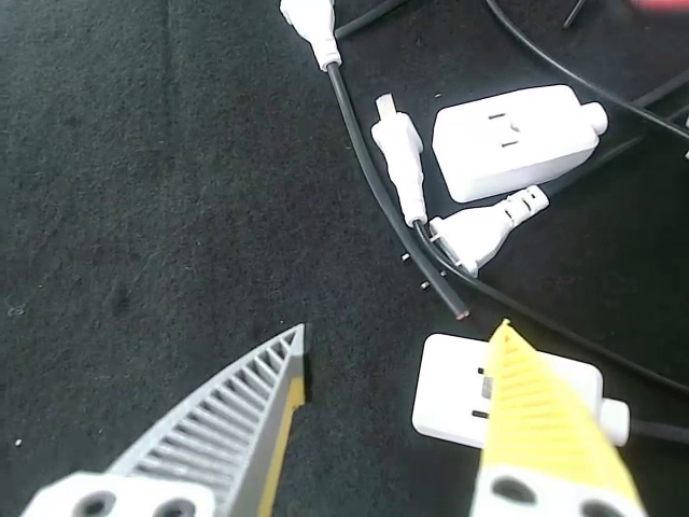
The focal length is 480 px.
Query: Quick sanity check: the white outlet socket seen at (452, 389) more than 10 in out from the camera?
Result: no
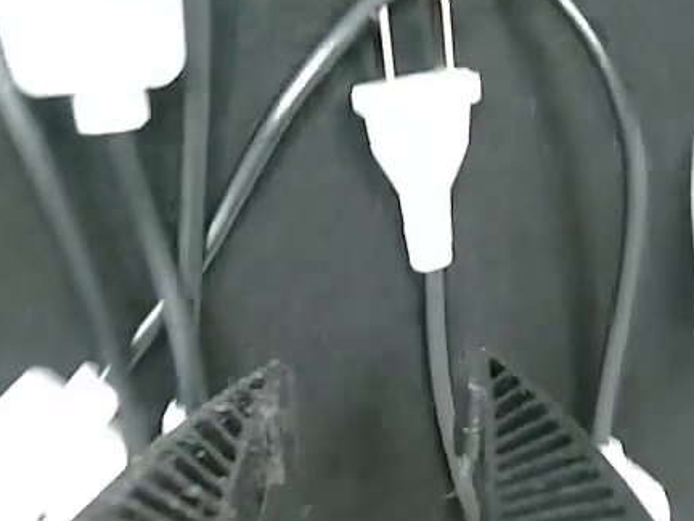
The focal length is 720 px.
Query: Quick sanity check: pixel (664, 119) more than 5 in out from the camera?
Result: yes
